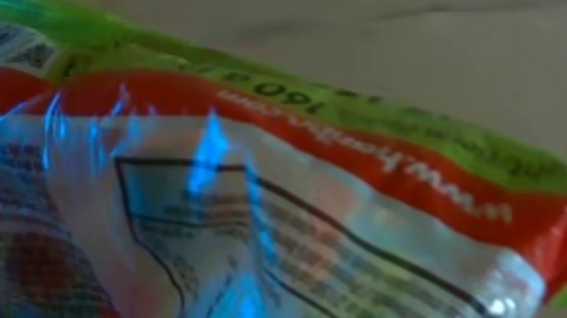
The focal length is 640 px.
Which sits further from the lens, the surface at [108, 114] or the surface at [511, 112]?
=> It would be the surface at [511, 112].
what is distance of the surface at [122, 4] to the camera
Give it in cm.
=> I'd say 24.0 centimetres.
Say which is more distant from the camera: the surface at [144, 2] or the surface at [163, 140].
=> Looks like the surface at [144, 2].
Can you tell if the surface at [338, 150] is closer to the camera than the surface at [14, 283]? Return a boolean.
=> True
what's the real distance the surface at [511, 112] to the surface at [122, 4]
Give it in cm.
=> I'd say 16.5 centimetres.
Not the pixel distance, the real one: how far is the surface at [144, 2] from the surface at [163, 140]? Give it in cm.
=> 16.6 centimetres
